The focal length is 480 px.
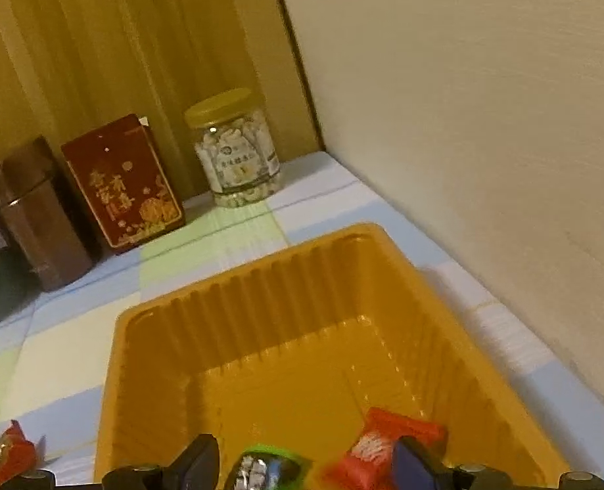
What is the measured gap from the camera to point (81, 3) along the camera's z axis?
56.9cm

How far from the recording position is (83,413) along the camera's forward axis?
1.239 feet

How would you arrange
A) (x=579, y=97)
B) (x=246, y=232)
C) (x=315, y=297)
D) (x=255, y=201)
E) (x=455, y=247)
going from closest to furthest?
(x=579, y=97)
(x=315, y=297)
(x=455, y=247)
(x=246, y=232)
(x=255, y=201)

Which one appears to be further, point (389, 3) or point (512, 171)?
point (389, 3)

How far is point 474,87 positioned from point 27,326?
561 millimetres

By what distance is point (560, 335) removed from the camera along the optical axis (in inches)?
11.28

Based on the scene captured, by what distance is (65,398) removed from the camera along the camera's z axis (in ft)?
1.329

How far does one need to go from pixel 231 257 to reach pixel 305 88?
310 mm

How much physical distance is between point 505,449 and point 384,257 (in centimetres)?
16.9

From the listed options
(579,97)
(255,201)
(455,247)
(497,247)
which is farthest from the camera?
(255,201)

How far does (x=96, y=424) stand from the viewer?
36.2cm

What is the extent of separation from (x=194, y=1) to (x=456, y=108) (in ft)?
1.477

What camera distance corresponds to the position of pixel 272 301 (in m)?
0.372

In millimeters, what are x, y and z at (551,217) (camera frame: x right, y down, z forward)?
(145, -21, 263)

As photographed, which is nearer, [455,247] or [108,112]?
[455,247]

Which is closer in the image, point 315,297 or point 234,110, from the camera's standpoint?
point 315,297

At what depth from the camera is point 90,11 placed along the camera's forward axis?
1.896ft

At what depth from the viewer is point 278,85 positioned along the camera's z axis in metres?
0.694

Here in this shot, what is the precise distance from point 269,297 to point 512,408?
8.45 inches

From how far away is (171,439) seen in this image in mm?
303

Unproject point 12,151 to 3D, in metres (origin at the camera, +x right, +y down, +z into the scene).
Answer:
(-0.372, -0.136, 0.556)

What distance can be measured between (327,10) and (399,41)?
0.552 ft

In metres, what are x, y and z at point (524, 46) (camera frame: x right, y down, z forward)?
(0.115, -0.110, 0.229)
